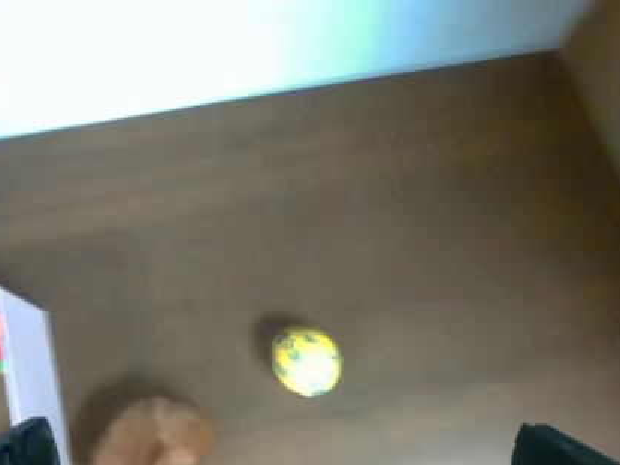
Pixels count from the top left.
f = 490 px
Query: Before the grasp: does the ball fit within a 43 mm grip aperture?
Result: No
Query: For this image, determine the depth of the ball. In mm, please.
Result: About 467 mm
